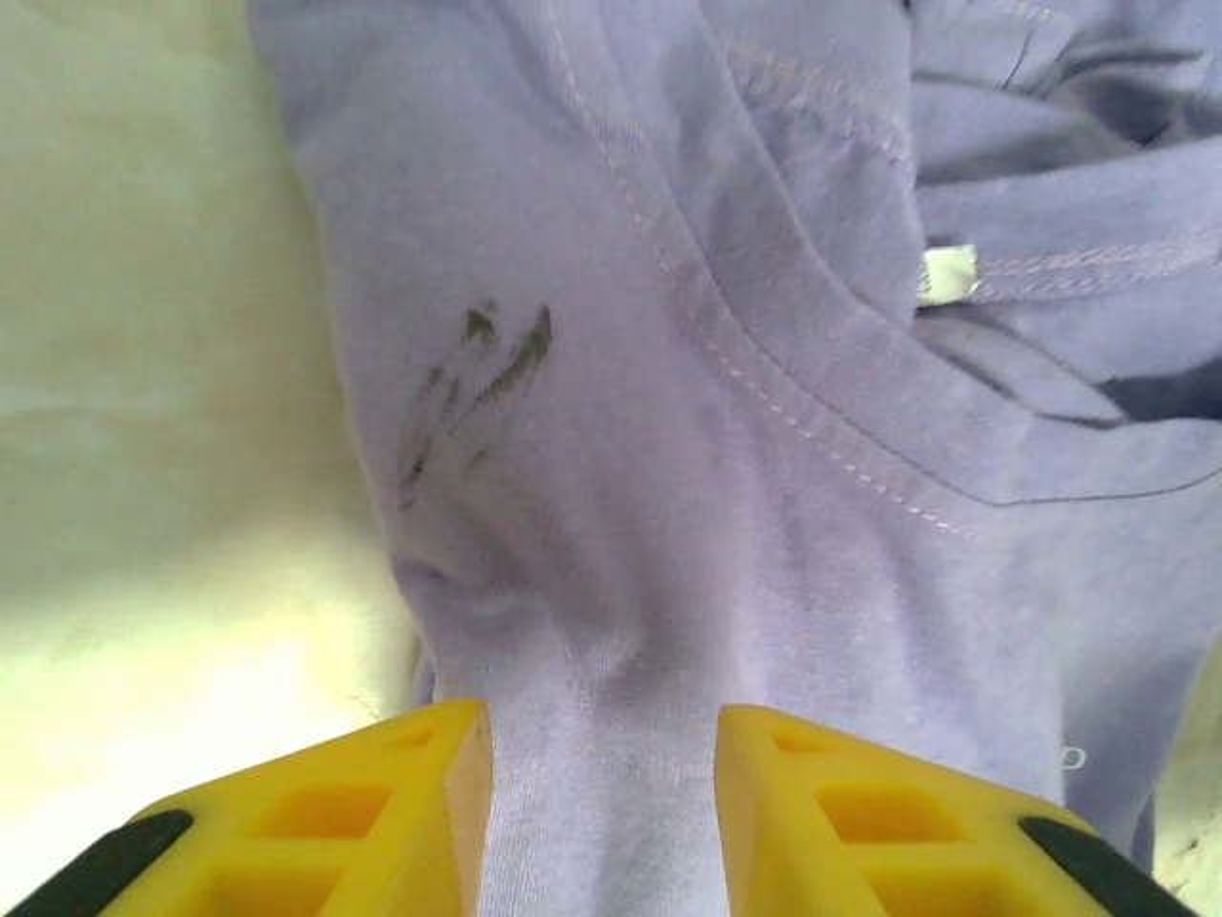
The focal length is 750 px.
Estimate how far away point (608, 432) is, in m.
0.129
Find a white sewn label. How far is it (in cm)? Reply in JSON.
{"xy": [951, 276], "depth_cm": 15.4}
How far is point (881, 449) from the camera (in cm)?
13.9
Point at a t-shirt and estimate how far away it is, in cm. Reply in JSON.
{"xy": [778, 333], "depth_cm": 13.9}
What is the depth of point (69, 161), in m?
0.105
